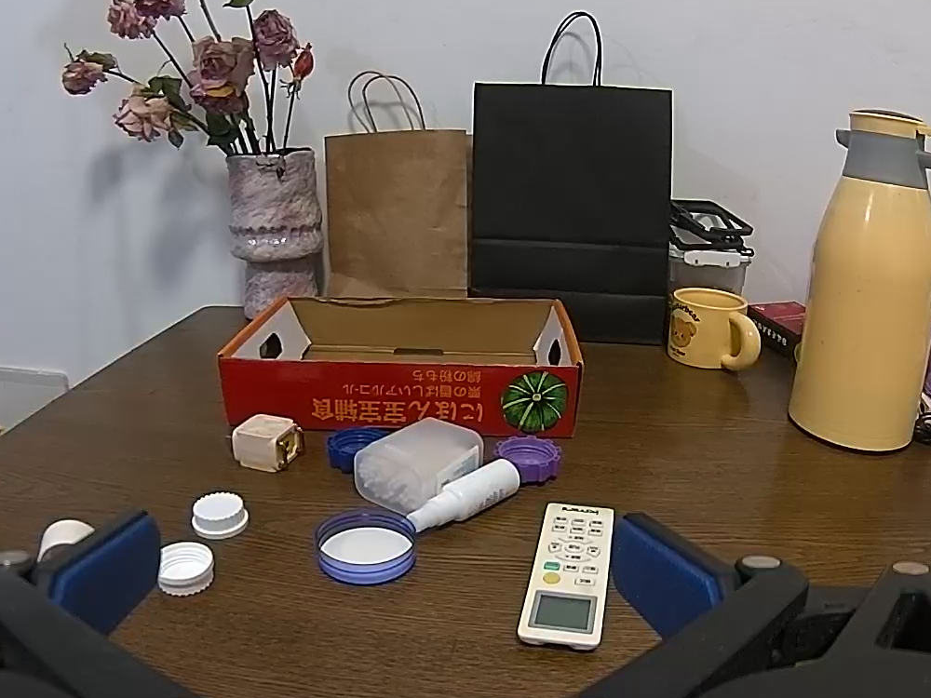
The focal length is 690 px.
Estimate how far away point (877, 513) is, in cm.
44.9
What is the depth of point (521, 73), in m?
0.898
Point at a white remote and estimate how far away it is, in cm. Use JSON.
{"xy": [566, 576], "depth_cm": 39.9}
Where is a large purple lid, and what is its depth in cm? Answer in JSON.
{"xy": [366, 545], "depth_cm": 46.0}
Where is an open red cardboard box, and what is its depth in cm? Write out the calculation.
Position in the image: (401, 399)
Endpoints: (217, 360), (583, 369)
Apparent size = sqrt((583 - 217)^2 + (369 - 360)^2) = 366 px
True size: about 33.2 cm
Depth = focal length * true size / apparent size = 690 * 33.2 / 366 = 62.6 cm
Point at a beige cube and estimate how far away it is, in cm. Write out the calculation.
Position in the image: (266, 443)
Endpoints: (231, 443), (302, 443)
Apparent size = 302 - 231 = 71 px
True size: about 6.1 cm
Depth = focal length * true size / apparent size = 690 * 6.1 / 71 = 59.3 cm
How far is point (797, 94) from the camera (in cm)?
80.9
